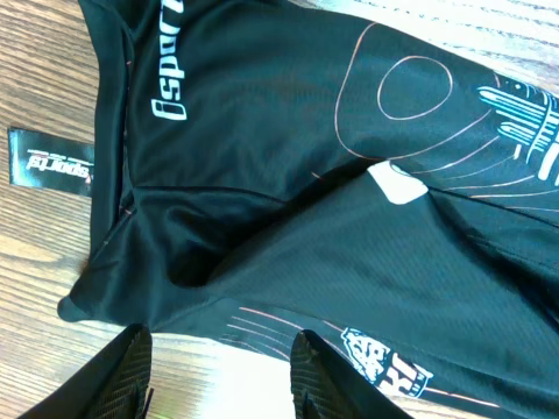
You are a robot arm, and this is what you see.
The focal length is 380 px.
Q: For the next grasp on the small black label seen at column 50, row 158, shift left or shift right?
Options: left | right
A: left
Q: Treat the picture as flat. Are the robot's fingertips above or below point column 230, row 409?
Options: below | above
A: above
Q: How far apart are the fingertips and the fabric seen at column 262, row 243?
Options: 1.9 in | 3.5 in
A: 3.5 in
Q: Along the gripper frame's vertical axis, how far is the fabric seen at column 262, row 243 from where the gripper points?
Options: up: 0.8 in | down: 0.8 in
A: down: 0.8 in
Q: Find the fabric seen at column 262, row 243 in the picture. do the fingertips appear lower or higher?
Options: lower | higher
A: lower
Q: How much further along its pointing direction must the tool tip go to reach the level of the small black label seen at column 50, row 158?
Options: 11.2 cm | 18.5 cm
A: 11.2 cm
